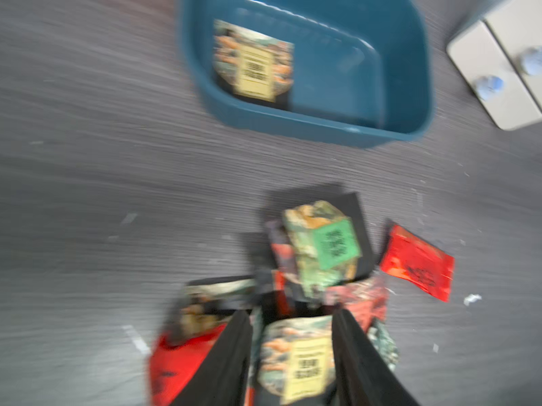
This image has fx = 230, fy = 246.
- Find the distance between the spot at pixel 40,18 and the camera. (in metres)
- 0.186 metres
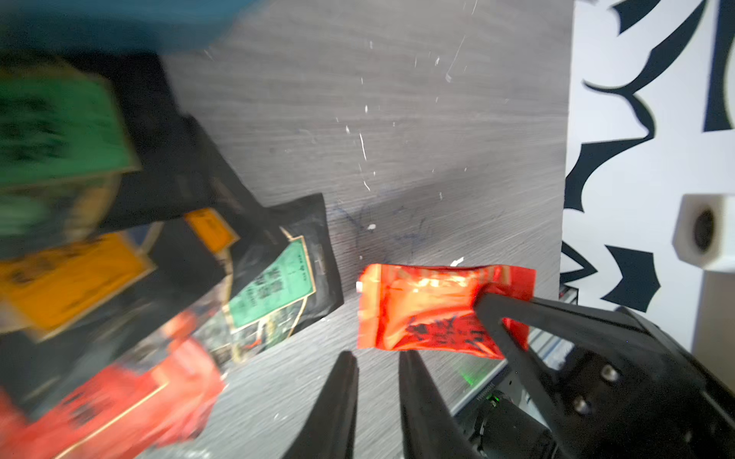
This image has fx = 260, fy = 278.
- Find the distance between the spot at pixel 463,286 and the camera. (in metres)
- 0.149 metres
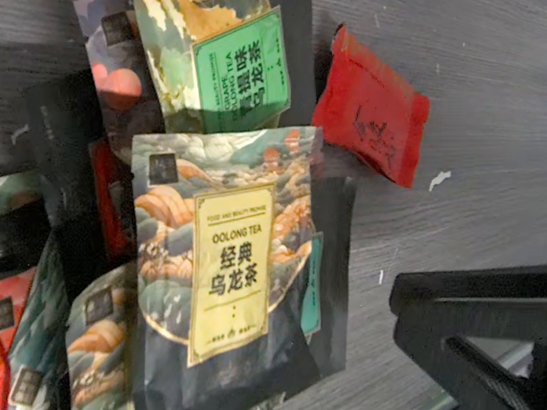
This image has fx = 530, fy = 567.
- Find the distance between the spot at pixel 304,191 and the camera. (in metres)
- 0.187 metres
